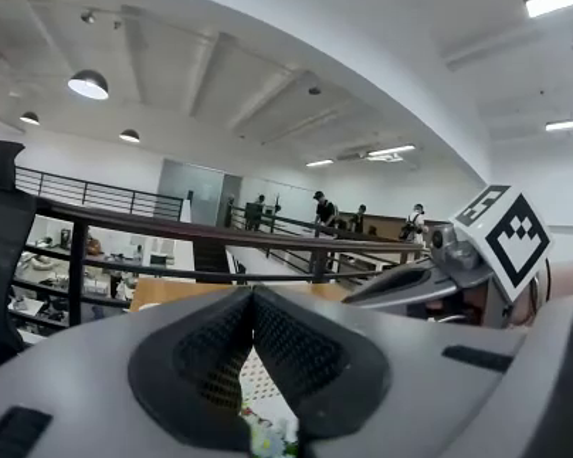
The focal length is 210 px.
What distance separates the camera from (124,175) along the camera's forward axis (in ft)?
16.07

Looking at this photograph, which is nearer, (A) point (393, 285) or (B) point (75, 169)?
(A) point (393, 285)

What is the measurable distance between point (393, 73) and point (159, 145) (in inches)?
229.15

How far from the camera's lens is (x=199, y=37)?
229.1 centimetres

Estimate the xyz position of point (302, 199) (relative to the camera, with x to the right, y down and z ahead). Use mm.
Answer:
(517, -913, 6659)

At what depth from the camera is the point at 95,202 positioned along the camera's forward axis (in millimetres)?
4583

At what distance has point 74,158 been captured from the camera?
3988mm

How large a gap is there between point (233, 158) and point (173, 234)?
18.626 ft

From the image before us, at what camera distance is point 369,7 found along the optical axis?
132.1 centimetres

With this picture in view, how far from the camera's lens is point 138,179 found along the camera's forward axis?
5.14 meters

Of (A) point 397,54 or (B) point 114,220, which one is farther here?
(A) point 397,54

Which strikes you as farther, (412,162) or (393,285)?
(412,162)

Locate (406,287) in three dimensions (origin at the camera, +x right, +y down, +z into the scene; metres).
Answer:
(0.109, 0.055, 0.192)

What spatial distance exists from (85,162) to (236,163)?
451.0cm

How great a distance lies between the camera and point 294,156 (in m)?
6.36

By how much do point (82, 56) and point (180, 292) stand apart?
5161mm

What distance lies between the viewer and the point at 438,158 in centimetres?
466.1

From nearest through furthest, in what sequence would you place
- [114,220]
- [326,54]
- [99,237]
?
[114,220] < [326,54] < [99,237]

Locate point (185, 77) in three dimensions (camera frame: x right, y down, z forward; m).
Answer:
(-2.030, -3.090, 3.347)

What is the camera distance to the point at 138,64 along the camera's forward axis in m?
2.77

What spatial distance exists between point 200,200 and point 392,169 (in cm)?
556.6

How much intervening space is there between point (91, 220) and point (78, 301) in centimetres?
37.9

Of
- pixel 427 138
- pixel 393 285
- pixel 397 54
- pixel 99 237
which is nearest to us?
pixel 393 285
